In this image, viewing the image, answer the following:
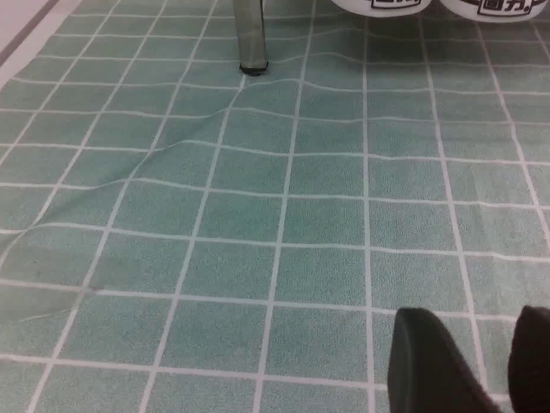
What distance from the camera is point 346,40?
0.503 m

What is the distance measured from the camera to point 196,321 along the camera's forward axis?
0.911 feet

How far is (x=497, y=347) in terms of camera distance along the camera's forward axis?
25.9cm

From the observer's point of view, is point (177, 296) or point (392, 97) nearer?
point (177, 296)

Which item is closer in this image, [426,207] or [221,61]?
[426,207]

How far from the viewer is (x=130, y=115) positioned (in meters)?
0.425

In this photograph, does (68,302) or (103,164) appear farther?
(103,164)

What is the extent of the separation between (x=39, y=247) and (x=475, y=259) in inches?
9.97

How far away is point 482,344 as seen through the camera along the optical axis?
0.854 ft

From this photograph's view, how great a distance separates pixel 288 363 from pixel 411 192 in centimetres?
14.5

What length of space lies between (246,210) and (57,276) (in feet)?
0.385

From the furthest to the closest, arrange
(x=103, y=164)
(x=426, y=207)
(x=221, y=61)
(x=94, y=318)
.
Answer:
1. (x=221, y=61)
2. (x=103, y=164)
3. (x=426, y=207)
4. (x=94, y=318)

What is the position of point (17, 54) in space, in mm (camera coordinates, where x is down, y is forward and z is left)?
(-144, 510, 243)

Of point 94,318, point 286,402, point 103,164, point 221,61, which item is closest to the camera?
point 286,402

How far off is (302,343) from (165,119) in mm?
227

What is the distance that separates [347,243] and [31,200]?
0.208 metres

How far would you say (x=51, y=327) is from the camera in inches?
10.99

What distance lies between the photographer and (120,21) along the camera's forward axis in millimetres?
551

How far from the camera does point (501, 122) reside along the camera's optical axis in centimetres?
39.6

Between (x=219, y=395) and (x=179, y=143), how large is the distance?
20.4 centimetres

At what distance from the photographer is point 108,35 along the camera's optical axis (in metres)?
0.528

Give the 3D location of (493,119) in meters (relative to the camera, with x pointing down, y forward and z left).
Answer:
(-0.064, 0.399, -0.159)

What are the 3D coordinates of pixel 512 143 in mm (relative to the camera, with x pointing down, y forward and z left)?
(-43, 376, -163)
